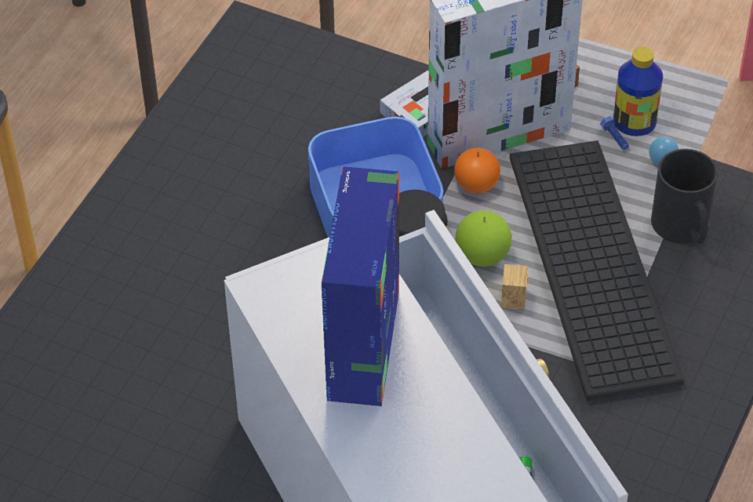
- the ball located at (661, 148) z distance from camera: 2.92 m
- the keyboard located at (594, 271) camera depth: 2.80 m
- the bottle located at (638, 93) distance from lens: 2.92 m
